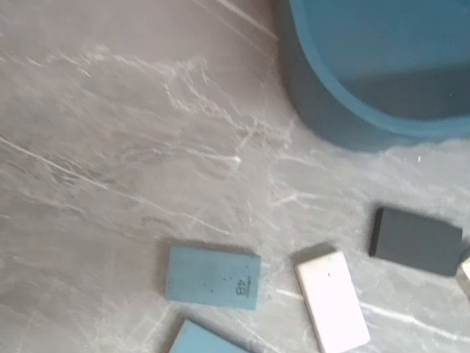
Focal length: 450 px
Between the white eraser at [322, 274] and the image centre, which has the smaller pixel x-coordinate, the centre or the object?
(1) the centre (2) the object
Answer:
1
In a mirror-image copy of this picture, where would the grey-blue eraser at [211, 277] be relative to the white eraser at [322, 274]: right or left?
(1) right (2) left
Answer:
1
